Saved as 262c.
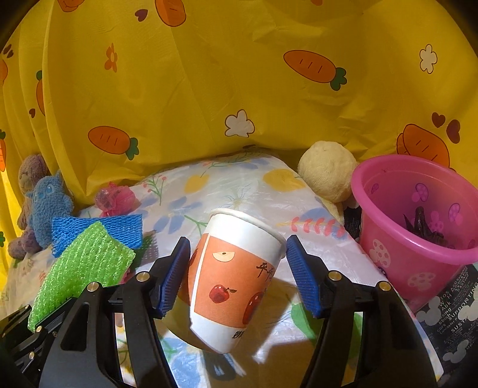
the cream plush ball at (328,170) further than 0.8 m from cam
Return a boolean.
False
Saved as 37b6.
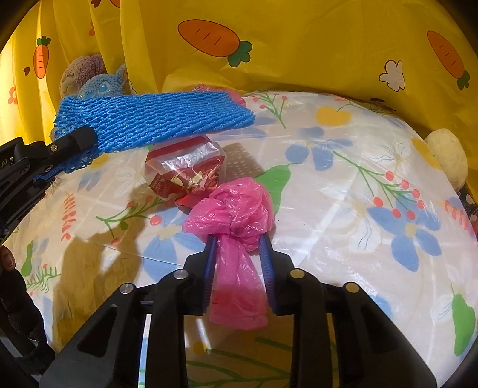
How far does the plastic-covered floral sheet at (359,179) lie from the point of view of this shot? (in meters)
0.172 m
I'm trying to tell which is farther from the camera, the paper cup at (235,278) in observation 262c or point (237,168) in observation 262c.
Point (237,168) in observation 262c
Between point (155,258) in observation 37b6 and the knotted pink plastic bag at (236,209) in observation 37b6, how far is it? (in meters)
0.089 m
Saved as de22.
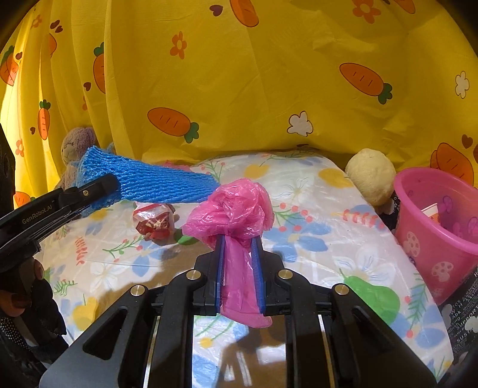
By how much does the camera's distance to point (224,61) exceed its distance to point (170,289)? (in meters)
0.250 m
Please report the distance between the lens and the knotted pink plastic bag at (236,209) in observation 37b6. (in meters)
0.118 m
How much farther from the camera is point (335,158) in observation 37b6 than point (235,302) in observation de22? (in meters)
0.118 m
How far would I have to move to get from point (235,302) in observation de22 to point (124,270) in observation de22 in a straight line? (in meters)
0.256 m
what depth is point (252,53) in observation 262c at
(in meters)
0.329 m
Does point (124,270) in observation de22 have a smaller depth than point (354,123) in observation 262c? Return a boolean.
True
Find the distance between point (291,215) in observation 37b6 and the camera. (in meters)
0.158 m
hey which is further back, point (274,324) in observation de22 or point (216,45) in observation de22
Point (216,45) in observation de22
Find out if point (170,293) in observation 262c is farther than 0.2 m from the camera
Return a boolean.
False
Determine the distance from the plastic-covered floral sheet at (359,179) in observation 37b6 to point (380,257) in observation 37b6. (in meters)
0.093 m
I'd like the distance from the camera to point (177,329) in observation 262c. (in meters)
0.078 m
